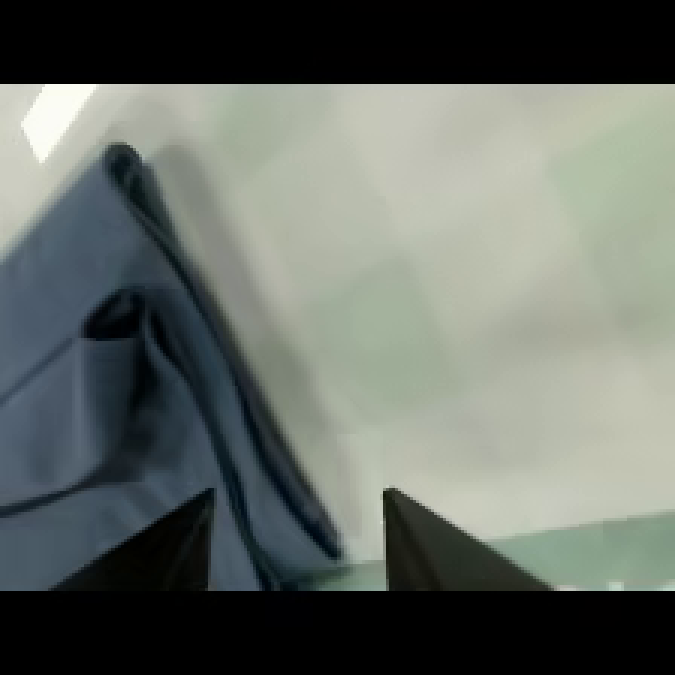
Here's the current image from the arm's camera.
Tell me the distance between the spot at pixel (631,320) and the spot at pixel (106,393). (Unit: centimetres)
19.9cm.
Work out which of the spot at pixel (471,483) and the spot at pixel (161,441) is closer to the camera.
The spot at pixel (471,483).
whats closer to the camera the spot at pixel (381,483) or the spot at pixel (131,302)
The spot at pixel (381,483).
Quick one: depth of the spot at pixel (345,483)? (Unit: centimetres)
23.2cm.
Which one is closer up, the spot at pixel (106,393) or the spot at pixel (631,320)?
The spot at pixel (631,320).
